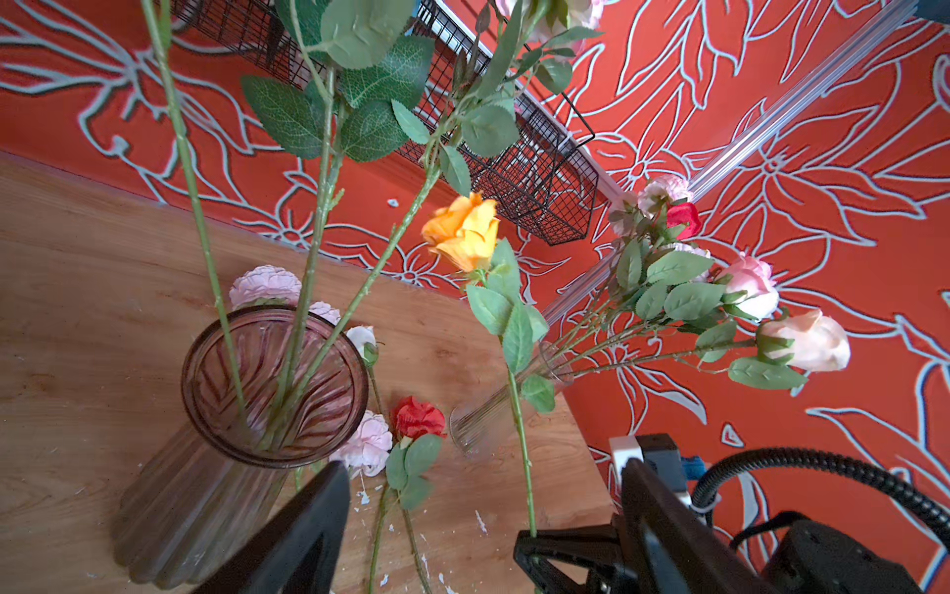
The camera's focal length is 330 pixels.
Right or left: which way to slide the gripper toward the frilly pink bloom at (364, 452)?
Left
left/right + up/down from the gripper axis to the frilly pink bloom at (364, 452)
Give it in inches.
Left 5.1 inches, down 9.4 inches
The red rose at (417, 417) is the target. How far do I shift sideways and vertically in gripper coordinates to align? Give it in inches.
Left 3.3 inches, down 10.3 inches
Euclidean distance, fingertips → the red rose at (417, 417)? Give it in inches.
15.0 inches
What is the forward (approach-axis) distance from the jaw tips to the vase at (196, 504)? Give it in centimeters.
6.9 centimeters
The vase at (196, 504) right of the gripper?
No
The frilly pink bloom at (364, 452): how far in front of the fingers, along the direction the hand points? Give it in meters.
0.197 meters
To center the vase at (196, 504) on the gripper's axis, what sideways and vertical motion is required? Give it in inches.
Left 7.0 inches, down 4.7 inches
